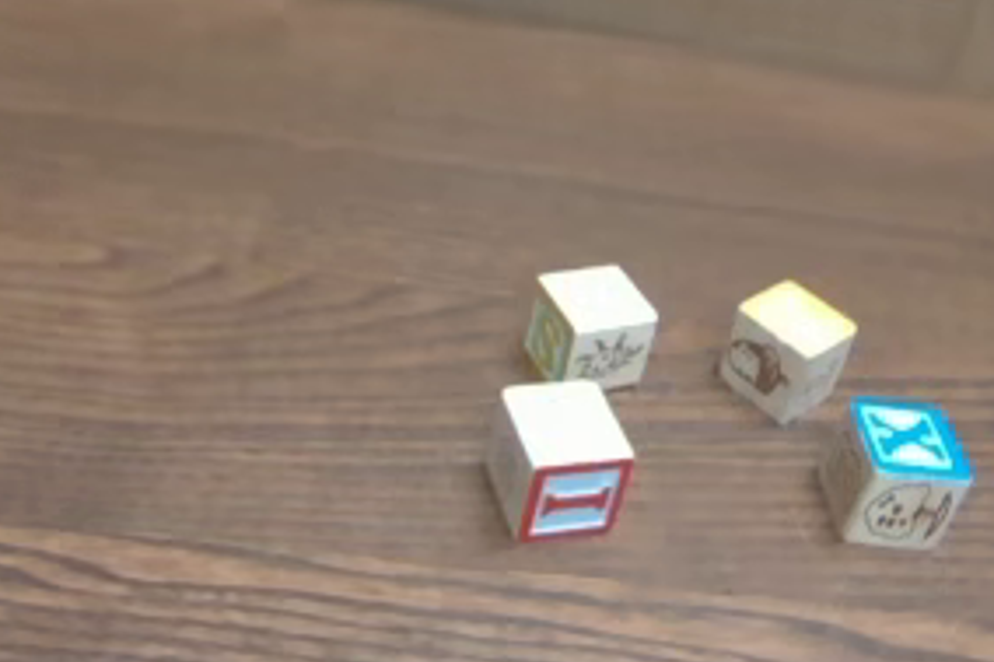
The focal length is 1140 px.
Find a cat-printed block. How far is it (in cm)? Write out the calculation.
Pixel: (894, 467)
Edges: (820, 464), (969, 483)
Apparent size = sqrt((969 - 820)^2 + (483 - 464)^2) = 150 px
Actual size ≈ 4.3 cm
Depth = focal length * actual size / apparent size = 1140 * 4.3 / 150 = 32.7 cm
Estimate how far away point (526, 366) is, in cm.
37.8
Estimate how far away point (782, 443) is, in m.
0.368
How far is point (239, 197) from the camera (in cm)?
43.0
